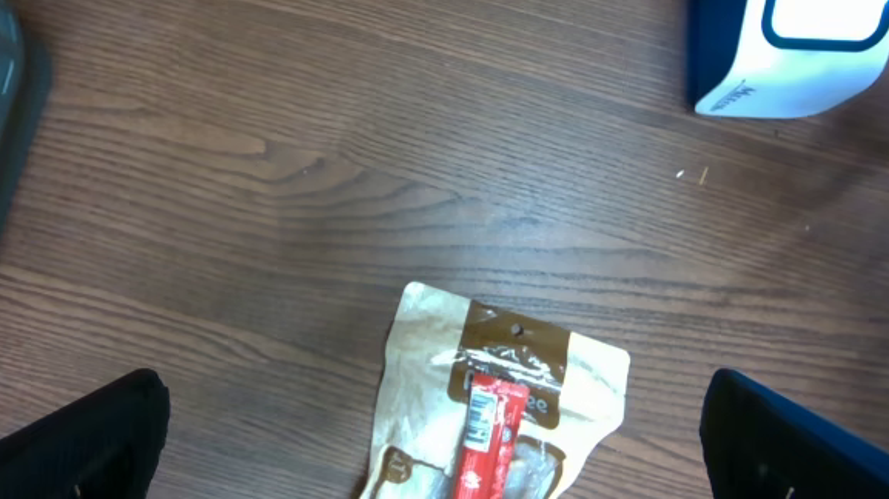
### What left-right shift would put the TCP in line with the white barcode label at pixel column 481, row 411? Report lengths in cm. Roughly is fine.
right: 3 centimeters

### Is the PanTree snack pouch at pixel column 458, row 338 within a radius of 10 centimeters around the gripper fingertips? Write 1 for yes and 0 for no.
0

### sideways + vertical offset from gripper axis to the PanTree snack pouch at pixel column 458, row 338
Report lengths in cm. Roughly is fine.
right: 2 centimeters and down: 14 centimeters

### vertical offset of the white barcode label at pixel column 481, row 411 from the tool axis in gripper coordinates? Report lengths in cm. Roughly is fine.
down: 17 centimeters

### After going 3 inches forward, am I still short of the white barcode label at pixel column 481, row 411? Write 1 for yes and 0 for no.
1

